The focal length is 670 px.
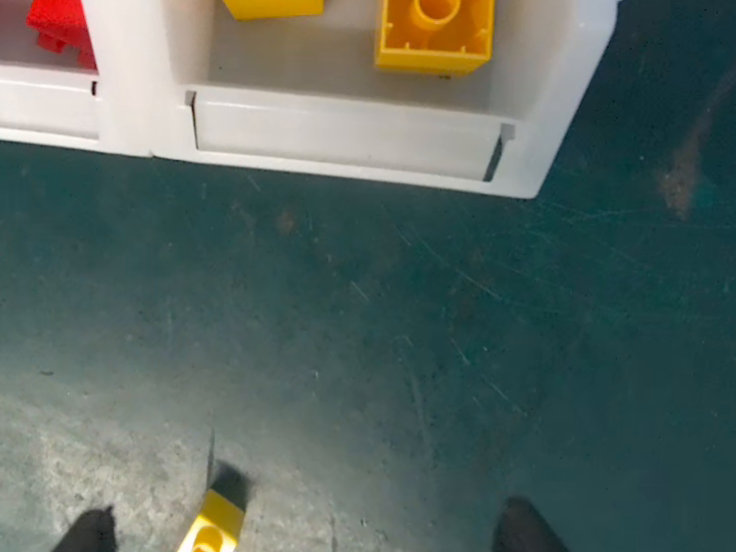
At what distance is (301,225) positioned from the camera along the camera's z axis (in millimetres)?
240

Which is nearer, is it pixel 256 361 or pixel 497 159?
pixel 497 159

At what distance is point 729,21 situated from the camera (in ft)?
0.79

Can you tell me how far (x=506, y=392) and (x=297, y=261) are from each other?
0.276 ft

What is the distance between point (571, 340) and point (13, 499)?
20.6 centimetres

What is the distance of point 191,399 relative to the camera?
245mm

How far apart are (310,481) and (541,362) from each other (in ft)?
0.29

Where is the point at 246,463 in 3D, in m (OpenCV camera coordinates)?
(-0.045, 0.060, 0.249)

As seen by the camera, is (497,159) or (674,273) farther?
(674,273)

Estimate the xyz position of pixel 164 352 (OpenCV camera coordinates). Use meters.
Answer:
(-0.074, 0.024, 0.242)

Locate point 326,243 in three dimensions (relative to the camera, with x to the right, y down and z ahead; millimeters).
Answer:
(-16, -12, 241)

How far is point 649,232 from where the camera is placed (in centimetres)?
24.9

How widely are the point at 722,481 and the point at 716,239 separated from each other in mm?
77

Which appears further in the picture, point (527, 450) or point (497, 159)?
point (527, 450)

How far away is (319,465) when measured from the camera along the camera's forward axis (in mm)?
250

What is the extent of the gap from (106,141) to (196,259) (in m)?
0.06

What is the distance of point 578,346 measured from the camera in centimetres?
25.2

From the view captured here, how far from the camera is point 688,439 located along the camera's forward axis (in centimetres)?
25.8

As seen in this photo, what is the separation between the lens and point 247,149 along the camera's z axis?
20.1 cm

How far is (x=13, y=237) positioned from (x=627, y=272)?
8.61 inches

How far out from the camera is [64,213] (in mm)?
233
